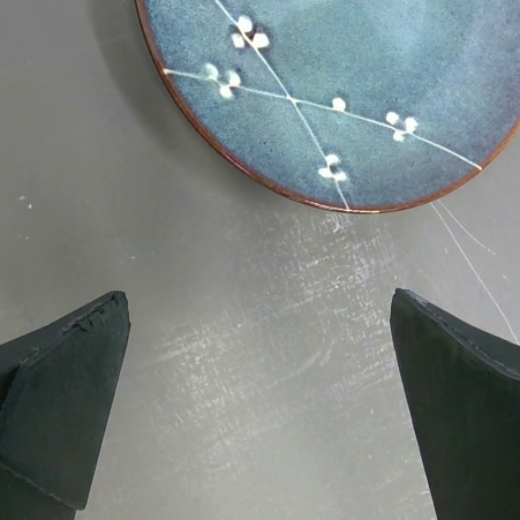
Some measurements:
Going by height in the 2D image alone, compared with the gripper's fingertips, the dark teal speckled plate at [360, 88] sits higher.
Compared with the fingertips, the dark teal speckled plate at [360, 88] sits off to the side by 5.1cm right.
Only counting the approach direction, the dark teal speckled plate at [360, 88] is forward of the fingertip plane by 12.5cm.
